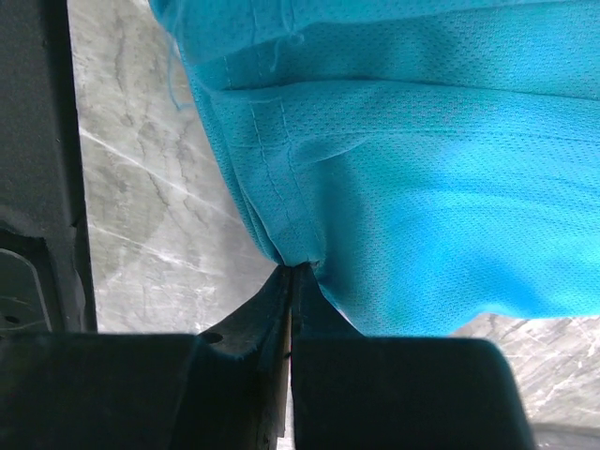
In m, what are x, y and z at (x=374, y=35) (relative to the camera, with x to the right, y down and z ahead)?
(0.017, -0.047, 0.091)

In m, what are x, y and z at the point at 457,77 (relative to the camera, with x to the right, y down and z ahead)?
(0.039, -0.038, 0.097)

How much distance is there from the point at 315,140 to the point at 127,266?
99mm

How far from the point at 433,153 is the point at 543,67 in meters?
0.034

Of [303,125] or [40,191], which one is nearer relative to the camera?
[303,125]

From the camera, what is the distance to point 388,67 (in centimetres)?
9.6

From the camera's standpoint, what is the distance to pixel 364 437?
2.9 centimetres

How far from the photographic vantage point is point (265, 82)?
3.84 inches

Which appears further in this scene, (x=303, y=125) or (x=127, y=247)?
(x=127, y=247)

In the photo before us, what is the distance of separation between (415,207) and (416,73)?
41mm

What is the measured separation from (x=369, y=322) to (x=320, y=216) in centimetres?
4.6

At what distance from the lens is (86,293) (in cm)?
16.4

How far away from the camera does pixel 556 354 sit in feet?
0.685

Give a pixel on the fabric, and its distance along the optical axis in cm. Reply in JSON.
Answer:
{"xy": [422, 169], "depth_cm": 11.0}

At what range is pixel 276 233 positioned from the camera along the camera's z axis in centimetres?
12.5

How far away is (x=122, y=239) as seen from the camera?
0.140 meters

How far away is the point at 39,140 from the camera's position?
10.9 cm

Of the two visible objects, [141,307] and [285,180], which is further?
[141,307]
